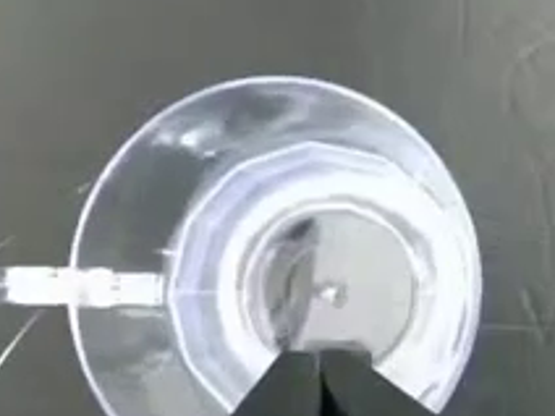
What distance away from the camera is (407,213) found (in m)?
0.226

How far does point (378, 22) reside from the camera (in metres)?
0.235

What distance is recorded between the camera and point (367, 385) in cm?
9.2

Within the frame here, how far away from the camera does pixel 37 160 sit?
0.847 feet

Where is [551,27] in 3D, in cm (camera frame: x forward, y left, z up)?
(22.4, -7.0, 4.6)

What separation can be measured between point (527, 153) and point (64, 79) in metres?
0.137

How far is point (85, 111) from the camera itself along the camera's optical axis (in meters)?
0.256

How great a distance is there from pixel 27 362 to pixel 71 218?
46 mm

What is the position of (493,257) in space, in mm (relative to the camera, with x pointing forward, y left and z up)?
(222, -55, -13)

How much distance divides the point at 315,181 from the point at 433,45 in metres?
0.048

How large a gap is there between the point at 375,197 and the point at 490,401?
60 millimetres

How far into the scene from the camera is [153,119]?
0.820ft

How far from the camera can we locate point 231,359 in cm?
22.6

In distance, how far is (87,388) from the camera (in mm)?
247

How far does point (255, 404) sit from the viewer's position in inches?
3.38

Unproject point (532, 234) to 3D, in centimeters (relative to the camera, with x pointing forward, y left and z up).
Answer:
(22.0, -6.5, -0.7)

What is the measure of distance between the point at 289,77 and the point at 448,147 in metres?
0.048

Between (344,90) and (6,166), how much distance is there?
108mm
